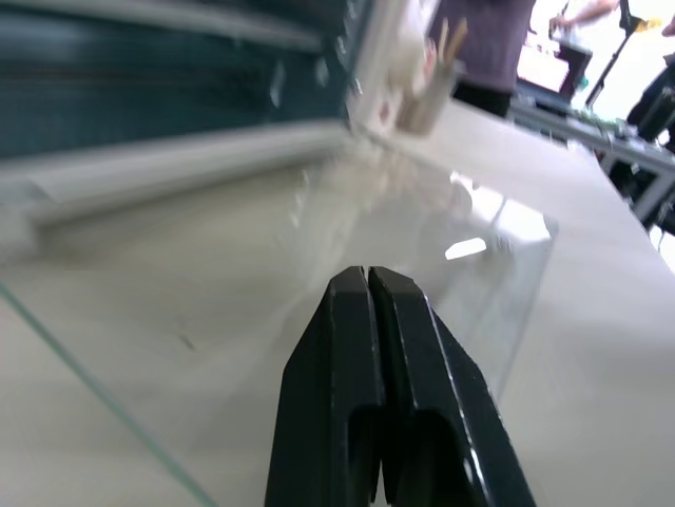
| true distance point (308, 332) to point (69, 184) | 5.2 inches. |
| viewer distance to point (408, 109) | 16.8 inches. |
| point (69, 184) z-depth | 6.1 inches. |
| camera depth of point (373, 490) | 2.5 inches. |
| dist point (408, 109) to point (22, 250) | 14.5 inches. |
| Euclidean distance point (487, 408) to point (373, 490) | 0.8 inches. |
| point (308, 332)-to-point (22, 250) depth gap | 2.9 inches. |
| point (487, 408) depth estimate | 2.4 inches. |
